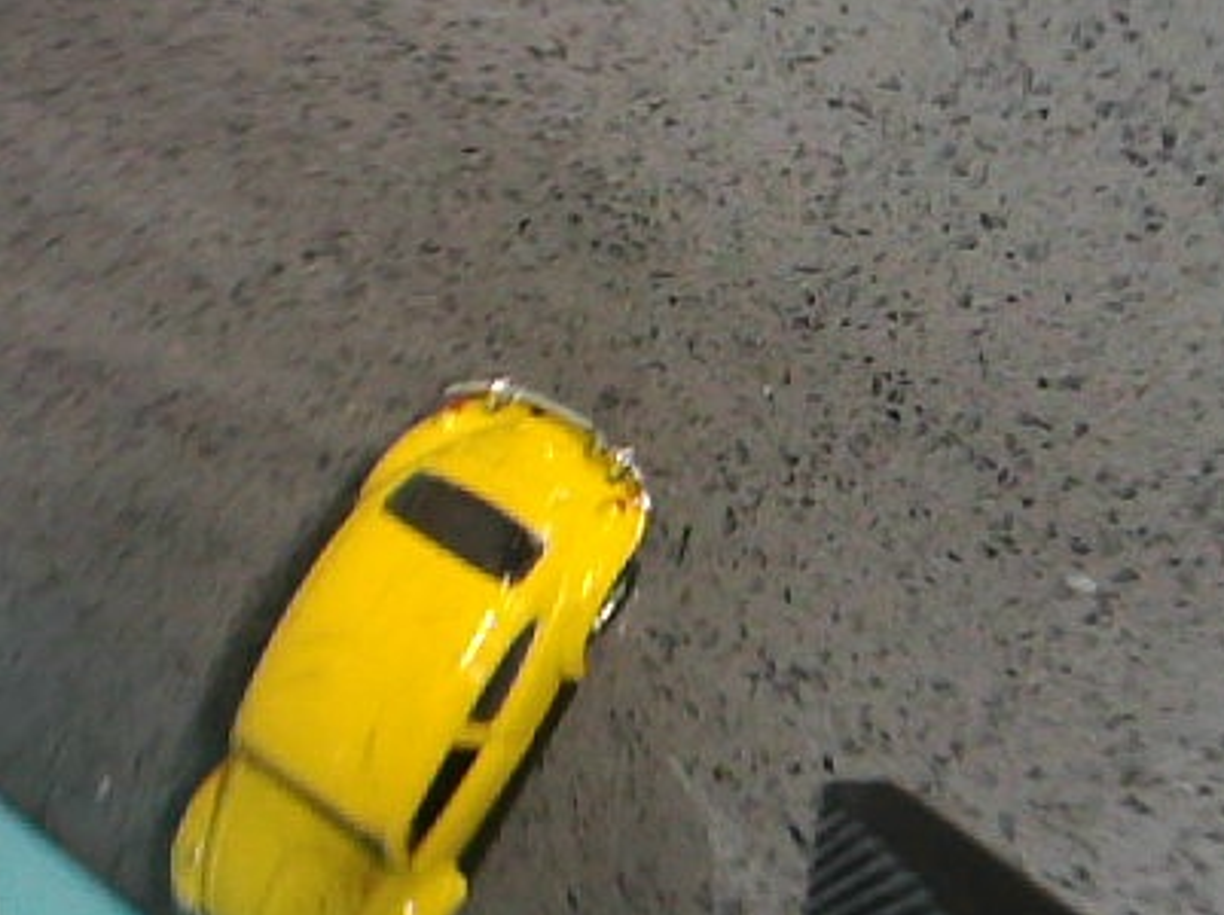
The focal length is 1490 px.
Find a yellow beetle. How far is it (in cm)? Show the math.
Location: (425, 648)
Edge pixels: (274, 632), (519, 763)
Size in pixels = √((519 - 274)² + (763 - 632)²) = 278 px
Real size ≈ 4.6 cm
Depth = focal length · real size / size in pixels = 1490 · 4.6 / 278 = 24.7 cm
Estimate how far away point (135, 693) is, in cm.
28.8
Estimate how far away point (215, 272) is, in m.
0.289
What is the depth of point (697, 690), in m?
0.250
